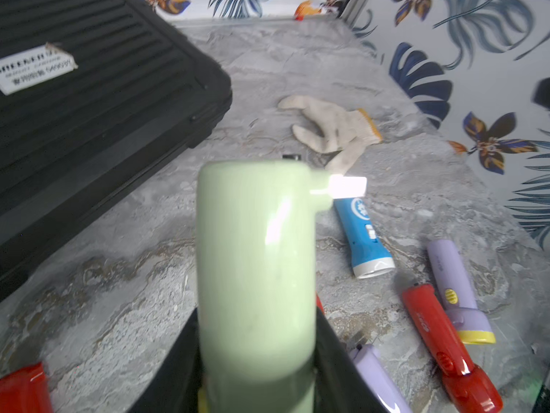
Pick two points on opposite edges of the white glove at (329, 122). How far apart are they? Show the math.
Physical size ≈ 12.9 cm
Edges: (305, 96), (359, 156)
Size in pixels = √((359 − 305)² + (156 − 96)²) = 81 px
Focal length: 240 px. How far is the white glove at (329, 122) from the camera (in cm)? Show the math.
Distance from the camera = focal length × physical size / size in pixels = 240 × 12.9 / 81 = 38.2 cm
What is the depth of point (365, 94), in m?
0.504
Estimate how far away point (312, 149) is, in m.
0.390
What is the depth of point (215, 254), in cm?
6.3
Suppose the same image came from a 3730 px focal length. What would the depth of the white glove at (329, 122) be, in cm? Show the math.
Distance from the camera = focal length × physical size / size in pixels = 3730 × 12.9 / 81 = 594.0 cm
